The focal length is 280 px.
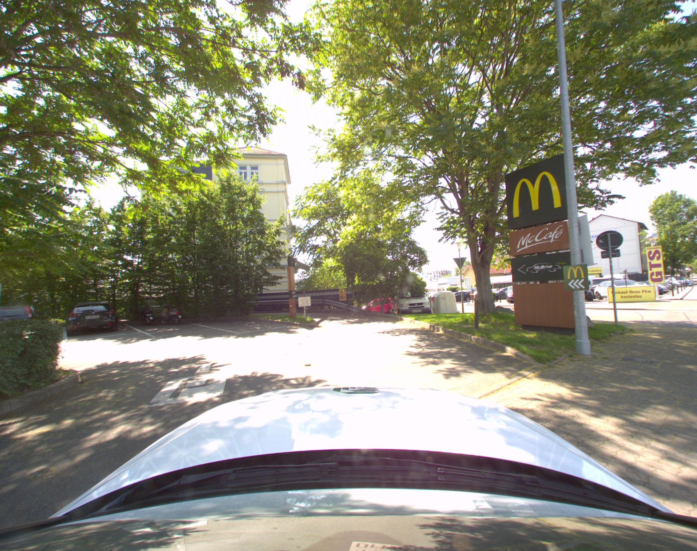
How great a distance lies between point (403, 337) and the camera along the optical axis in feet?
27.6

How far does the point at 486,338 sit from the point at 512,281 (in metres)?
2.06

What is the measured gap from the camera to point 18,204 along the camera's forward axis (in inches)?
140

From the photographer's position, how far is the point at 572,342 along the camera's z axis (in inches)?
229

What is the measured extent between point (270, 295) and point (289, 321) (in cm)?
829

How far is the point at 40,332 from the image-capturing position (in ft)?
15.1

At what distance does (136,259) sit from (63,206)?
14.5 meters

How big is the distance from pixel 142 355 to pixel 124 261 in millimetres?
9728

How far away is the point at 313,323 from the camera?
1257 cm

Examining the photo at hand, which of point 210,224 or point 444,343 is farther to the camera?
point 210,224

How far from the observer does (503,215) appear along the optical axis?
843 centimetres

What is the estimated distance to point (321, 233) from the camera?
19265 mm

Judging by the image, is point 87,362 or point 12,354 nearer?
point 12,354

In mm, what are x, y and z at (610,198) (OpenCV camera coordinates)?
(7421, -2154, 7761)

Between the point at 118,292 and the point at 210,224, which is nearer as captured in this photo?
the point at 210,224

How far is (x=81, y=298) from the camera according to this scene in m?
16.8

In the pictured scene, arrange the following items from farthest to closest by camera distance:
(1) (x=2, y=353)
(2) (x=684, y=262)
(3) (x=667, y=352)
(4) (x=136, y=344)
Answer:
1. (2) (x=684, y=262)
2. (4) (x=136, y=344)
3. (3) (x=667, y=352)
4. (1) (x=2, y=353)

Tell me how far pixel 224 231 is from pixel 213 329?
5.47m

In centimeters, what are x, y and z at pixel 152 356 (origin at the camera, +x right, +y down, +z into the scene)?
(-555, 227, 789)

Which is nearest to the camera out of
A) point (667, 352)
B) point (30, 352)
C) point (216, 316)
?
point (30, 352)

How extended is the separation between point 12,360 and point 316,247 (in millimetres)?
16568

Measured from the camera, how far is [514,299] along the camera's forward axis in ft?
25.0

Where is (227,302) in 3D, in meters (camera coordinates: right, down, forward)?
(-7.54, 1.67, 17.43)
